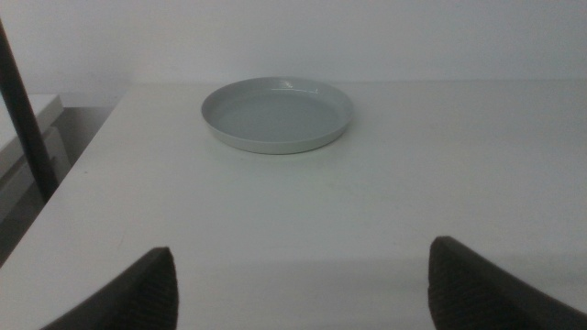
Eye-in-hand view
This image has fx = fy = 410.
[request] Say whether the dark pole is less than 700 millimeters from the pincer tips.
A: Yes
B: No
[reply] A
